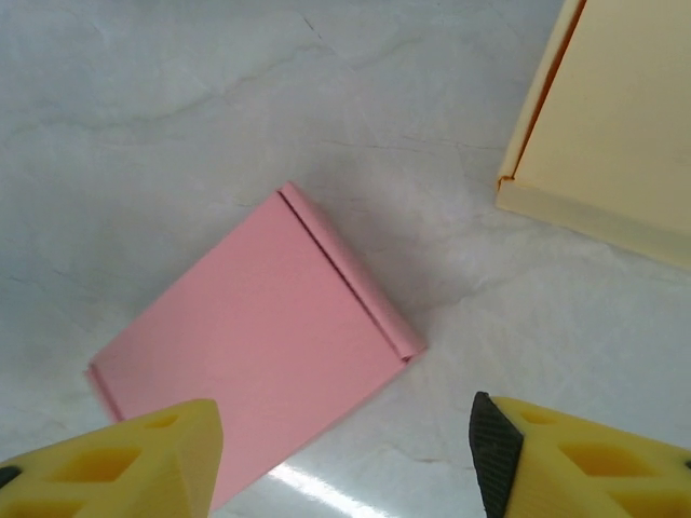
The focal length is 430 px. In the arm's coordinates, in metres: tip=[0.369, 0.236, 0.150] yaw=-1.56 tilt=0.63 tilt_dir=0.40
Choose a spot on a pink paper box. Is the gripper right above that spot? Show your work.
Pink paper box: at (276, 328)
Where the gripper would land: (404, 366)
Offset right in the image ≈ -0.059 m
Offset up in the image ≈ 0.017 m
Image right, in the arm's axes = (cos(yaw), sin(yaw)) = (cos(-1.56), sin(-1.56)) = (0.011, -1.000)
Image up, in the arm's axes = (-sin(yaw), cos(yaw)) = (1.000, 0.011)
Move = offset right · image right + offset up · image up = -0.059 · (0.011, -1.000) + 0.017 · (1.000, 0.011) = (0.016, 0.059) m
New position = tip + move = (0.369, 0.236) + (0.016, 0.059) = (0.385, 0.295) m
Distance to move = √(0.016² + 0.059²) = 0.061 m
Lined up (within 0.02 m)? 0.061 ≥ 0.02, so no
